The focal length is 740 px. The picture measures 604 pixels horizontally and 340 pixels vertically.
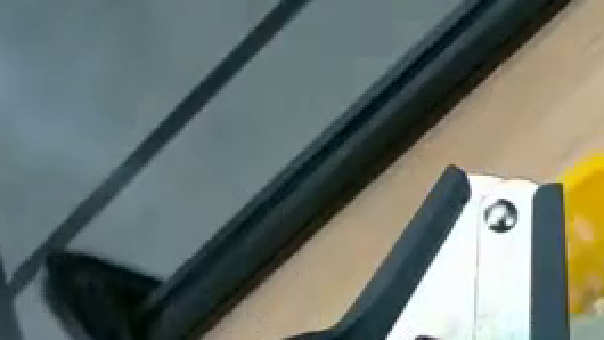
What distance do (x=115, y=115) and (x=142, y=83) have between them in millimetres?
104

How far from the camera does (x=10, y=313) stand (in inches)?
74.22

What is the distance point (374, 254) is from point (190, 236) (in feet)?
4.46

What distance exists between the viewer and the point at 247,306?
316mm

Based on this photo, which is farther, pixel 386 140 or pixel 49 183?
pixel 49 183

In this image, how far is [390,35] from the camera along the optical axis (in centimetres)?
151.3

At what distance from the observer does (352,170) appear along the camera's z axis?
0.31m

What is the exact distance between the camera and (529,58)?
280mm

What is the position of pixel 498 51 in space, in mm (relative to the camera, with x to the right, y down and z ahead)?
(79, -48, 294)

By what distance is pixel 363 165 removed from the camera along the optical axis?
0.31m

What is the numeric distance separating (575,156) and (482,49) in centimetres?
6.7

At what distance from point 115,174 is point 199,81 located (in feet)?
0.98

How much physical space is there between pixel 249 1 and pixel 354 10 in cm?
32.4

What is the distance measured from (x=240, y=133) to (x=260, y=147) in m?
0.08

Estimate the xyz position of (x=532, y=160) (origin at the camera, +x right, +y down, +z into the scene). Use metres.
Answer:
(0.083, -0.004, 0.261)

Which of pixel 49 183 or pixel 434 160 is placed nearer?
pixel 434 160

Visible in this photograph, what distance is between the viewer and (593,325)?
18.1cm

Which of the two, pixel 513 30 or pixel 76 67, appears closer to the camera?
pixel 513 30

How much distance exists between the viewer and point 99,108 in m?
2.02

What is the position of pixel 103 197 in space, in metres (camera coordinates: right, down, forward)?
(-0.444, 0.070, 1.862)

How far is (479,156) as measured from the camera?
0.28 m

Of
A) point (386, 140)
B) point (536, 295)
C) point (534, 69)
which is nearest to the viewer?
point (536, 295)

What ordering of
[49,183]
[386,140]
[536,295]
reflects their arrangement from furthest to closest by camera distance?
1. [49,183]
2. [386,140]
3. [536,295]
